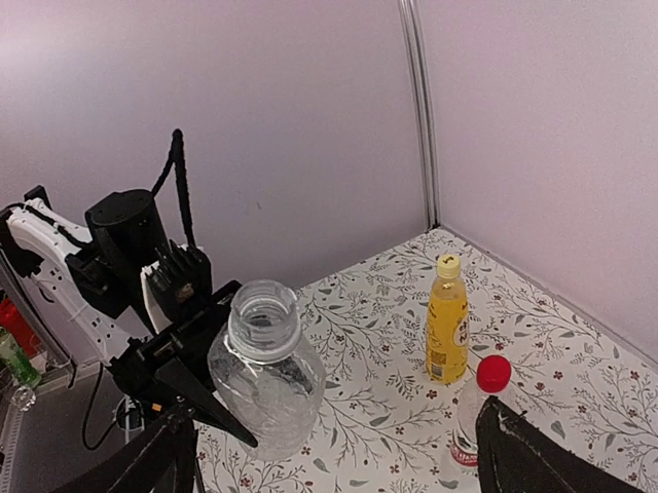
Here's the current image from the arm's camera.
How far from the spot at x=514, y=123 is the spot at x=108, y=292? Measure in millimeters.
688
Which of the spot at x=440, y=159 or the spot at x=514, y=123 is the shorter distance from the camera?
spot at x=514, y=123
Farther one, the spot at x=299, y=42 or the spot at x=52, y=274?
spot at x=299, y=42
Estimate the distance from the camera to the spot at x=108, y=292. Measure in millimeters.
295
